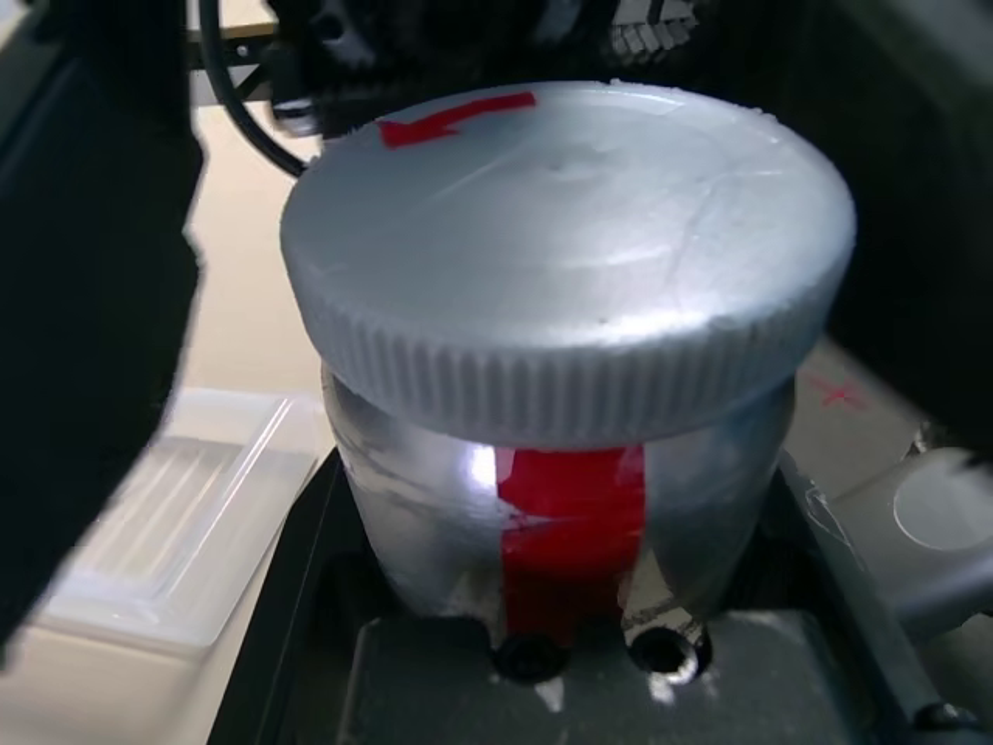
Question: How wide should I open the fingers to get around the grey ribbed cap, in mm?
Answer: My estimate is 51mm.

